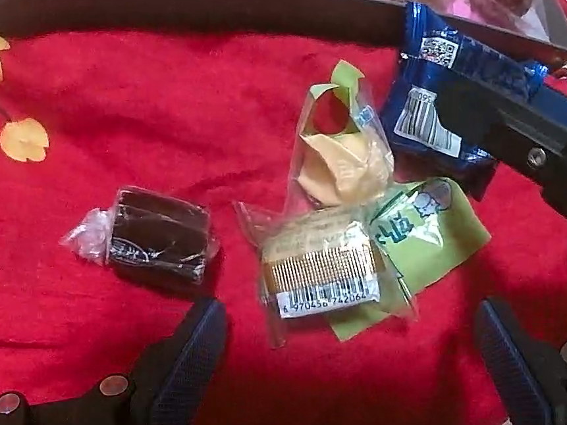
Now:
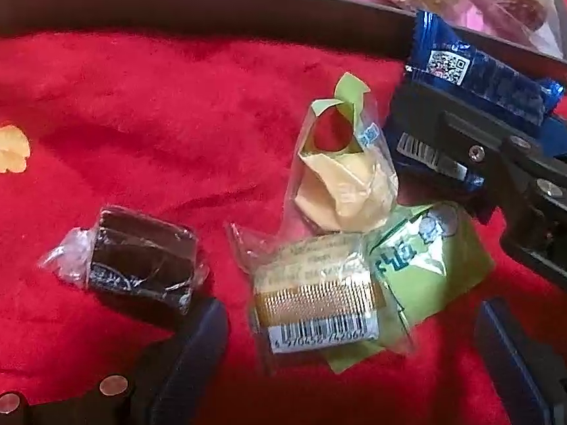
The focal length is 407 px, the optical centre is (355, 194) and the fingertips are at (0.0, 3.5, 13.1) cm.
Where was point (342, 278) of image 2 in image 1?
[343, 244]
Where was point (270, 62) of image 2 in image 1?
[270, 53]
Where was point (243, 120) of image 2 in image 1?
[247, 106]
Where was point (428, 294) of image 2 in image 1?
[426, 264]
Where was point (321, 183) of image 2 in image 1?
[322, 161]
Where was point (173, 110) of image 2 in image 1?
[181, 99]
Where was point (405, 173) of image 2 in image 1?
[401, 152]
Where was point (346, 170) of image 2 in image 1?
[345, 148]
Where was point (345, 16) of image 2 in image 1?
[338, 9]
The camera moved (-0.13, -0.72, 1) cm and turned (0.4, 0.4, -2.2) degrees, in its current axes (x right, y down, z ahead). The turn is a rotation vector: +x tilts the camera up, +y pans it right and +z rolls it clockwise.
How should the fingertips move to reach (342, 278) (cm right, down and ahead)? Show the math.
Same point in image 1: (343, 244)
Lens distortion: small
Without the rotation = (343, 244) rotated by (-0.4, -0.4, 2.2) degrees = (338, 246)
Disparity in y = 246 − 278 = -32 px
Pixels from centre = 246 − 194 = 52 px
Depth = (focal length × move down − pixels from centre × move ahead) ÷ disparity = (407 × (-0.72) − 52 × 1) ÷ (-32) = (-293.04 − 52) ÷ (-32) = -345.04 ÷ (-32) = 10.8 cm
Right of the camera = (x − centre x) × depth ÷ focal length = (342 − 355) × 10.8 ÷ 407 = -0.3 cm
Down from the camera = (y − centre y) × depth ÷ focal length = (278 − 194) × 10.8 ÷ 407 = 2.2 cm
Offset = (right, down, depth) − fingertips = (-0.3, 2.2, 10.8) − (0.0, 3.5, 13.1) = (-0.3, -1.3, -2.3) cm
Between the fingers? maybe
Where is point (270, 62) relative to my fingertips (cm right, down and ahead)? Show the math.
Same point in image 1: (270, 53)
Lens distortion: small
Without the rotation = (270, 53) rotated by (-0.4, -0.4, 2.2) degrees = (273, 53)
Disparity in y = 53 − 62 = -9 px, too small to triangulate
Depth ≈ 13.0 cm
Right of the camera ≈ -2.8 cm
Down from the camera ≈ -4.4 cm
Offset = (right, down, depth) − fingertips = (-2.8, -4.4, 13.0) − (0.0, 3.5, 13.1) = (-2.8, -7.9, -0.1) cm
Between the fingers? no
